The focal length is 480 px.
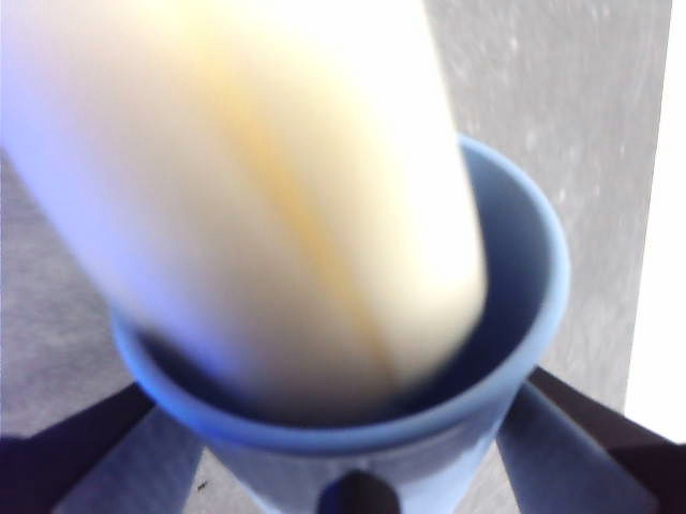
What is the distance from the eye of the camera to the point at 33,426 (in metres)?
0.160

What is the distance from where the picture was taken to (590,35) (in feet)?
1.346

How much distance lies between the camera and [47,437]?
0.224ft

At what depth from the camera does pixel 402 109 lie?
0.105m

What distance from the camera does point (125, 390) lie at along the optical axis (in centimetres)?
8.8

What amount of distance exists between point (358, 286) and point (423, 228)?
0.75 inches

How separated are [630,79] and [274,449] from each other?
1.867 ft

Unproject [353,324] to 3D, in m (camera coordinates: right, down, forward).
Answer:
(0.000, 0.014, 0.098)

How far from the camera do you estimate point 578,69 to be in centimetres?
40.8

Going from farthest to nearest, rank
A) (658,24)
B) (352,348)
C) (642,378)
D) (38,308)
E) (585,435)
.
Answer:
(642,378) → (658,24) → (38,308) → (352,348) → (585,435)

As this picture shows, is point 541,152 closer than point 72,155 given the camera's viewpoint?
No

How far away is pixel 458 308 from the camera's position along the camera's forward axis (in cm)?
10.9

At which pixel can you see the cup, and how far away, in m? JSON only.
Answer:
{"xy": [524, 277], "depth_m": 0.103}

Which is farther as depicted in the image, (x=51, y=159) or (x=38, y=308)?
(x=38, y=308)

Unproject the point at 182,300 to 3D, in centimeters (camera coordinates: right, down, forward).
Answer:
(-3.2, 0.9, 9.2)

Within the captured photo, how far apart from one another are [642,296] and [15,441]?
0.750 meters

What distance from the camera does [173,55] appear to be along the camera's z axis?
83 millimetres
